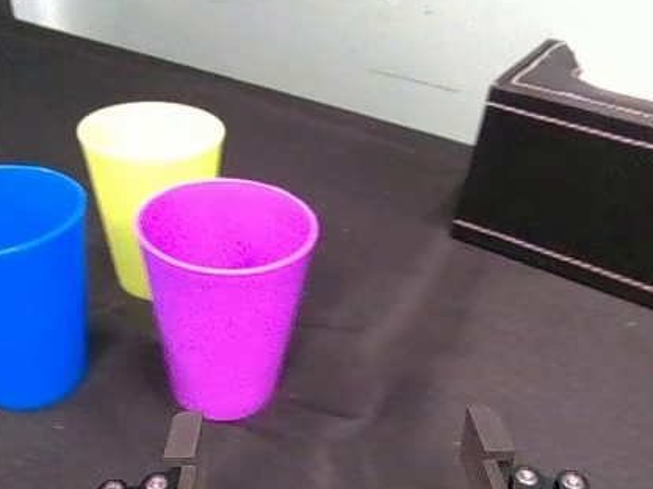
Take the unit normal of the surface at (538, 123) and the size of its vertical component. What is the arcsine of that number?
approximately 0°
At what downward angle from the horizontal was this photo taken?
approximately 32°
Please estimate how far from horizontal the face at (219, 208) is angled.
approximately 83°
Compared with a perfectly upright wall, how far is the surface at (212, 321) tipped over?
approximately 7°
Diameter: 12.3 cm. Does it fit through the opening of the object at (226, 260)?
no
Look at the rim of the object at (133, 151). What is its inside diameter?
approximately 5.8 cm
